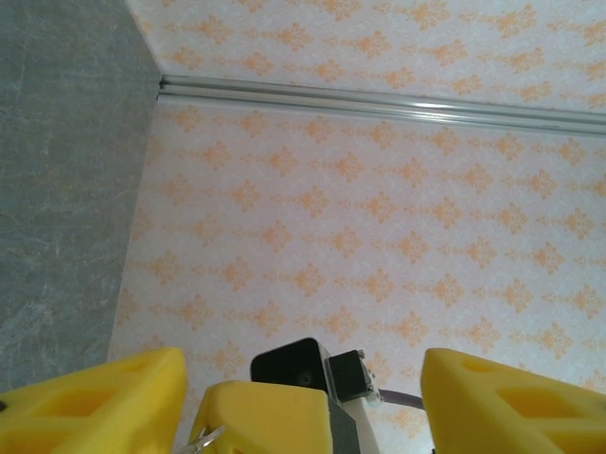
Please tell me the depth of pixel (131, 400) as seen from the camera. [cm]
6.6 cm
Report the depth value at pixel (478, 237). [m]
0.677 m
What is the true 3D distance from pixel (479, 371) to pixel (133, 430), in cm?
6.9 cm
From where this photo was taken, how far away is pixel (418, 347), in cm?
62.9 cm
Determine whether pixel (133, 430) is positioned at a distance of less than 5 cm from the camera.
No
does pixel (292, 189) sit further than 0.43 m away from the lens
Yes
